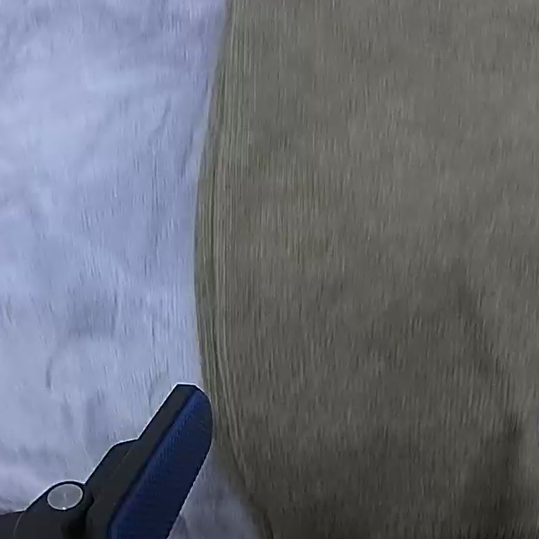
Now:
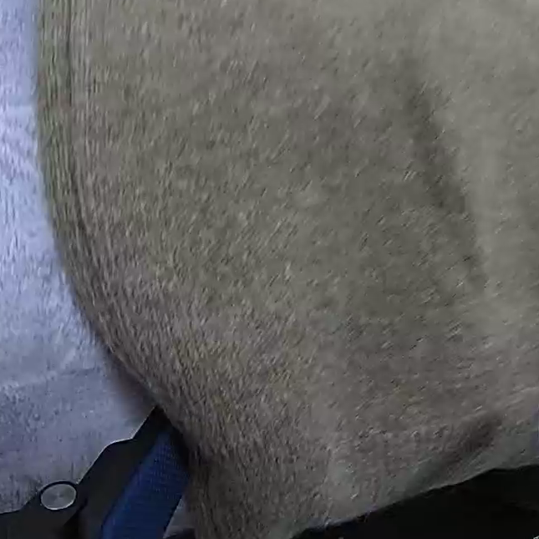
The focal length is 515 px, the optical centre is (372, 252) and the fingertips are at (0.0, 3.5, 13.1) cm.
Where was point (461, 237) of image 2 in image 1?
[500, 400]
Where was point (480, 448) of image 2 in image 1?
[511, 519]
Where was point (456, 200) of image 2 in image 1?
[496, 373]
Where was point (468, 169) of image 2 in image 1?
[508, 348]
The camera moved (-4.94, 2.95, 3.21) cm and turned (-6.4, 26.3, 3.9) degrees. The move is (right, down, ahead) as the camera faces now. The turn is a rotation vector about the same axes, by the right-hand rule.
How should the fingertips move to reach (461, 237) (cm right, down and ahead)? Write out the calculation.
Same point in image 1: (500, 400)
Lens distortion: small
Corrected for the turn = (500, 400) rotated by (6.4, -26.3, -3.9) degrees = (267, 337)
Shift in x = 267 - 461 = -194 px
Pixels from centre = 267 - 372 = -105 px
Depth = (focal length × move right - pixels from centre × move ahead) / shift = (515 × (-4.94) - (-105) × 3.21) / (-194) = (-2544.1 - (-337.05)) / (-194) = -2207.05 / (-194) = 11.4 cm
Right of the camera = (x - centre x) × depth / focal length = (461 - 372) × 11.4 / 515 = 2.0 cm
Down from the camera = (y - centre y) × depth / focal length = (237 - 252) × 11.4 / 515 = -0.3 cm
Offset = (right, down, depth) - fingertips = (2.0, -0.3, 11.4) - (0.0, 3.5, 13.1) = (2.0, -3.8, -1.7) cm
Would the fingertips close on that exact spot? no
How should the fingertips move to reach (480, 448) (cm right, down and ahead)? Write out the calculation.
Same point in image 1: (511, 519)
Lens distortion: too large to triangulate
Depth ≈ 12.4 cm
Right of the camera ≈ 2.8 cm
Down from the camera ≈ 5.1 cm
Offset = (right, down, depth) - fingertips = (2.8, 5.1, 12.4) - (0.0, 3.5, 13.1) = (2.8, 1.6, -0.7) cm
Would the fingertips close on that exact spot? maybe
